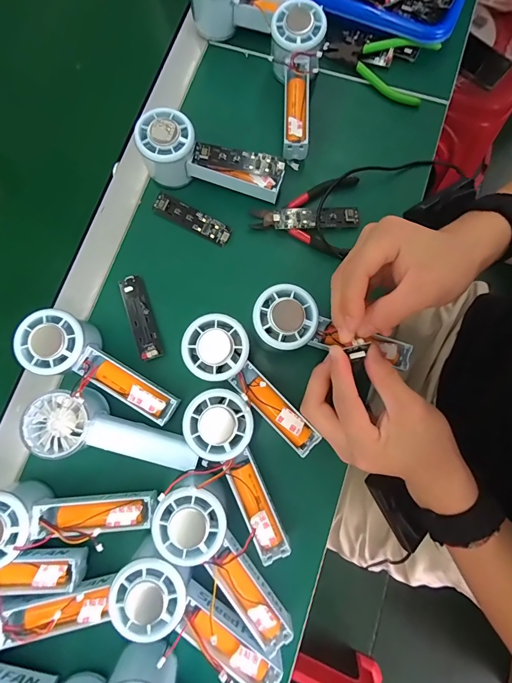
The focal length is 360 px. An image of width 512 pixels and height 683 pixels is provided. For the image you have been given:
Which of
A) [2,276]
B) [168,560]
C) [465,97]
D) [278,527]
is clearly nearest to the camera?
[168,560]

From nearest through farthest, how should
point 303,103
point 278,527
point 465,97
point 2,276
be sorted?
1. point 278,527
2. point 303,103
3. point 465,97
4. point 2,276

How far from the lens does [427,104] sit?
1.318ft

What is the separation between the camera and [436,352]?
46.9 cm

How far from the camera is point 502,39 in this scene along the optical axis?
0.65 meters

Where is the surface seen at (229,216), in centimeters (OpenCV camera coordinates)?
(-2.8, -13.6, 38.2)

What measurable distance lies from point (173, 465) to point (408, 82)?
0.49 metres

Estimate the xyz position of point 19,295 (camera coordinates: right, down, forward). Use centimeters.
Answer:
(-74.0, -14.8, 112.8)

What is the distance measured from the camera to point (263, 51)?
41.2 centimetres

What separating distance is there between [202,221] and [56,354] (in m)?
0.20

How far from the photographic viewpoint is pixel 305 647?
98.3 cm

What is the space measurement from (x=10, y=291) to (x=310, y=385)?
1168 mm

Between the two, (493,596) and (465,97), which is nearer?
(493,596)

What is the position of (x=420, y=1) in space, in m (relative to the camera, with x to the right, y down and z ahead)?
(0.180, -0.375, 0.372)

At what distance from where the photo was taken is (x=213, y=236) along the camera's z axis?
38.5cm

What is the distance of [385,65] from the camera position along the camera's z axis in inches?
15.97

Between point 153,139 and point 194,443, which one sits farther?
point 153,139

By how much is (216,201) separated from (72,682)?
453 millimetres

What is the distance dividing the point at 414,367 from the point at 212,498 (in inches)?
12.33

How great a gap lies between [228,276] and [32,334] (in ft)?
0.63

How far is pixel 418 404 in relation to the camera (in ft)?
0.91

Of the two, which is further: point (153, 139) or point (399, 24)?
point (399, 24)

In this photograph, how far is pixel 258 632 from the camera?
0.31 metres
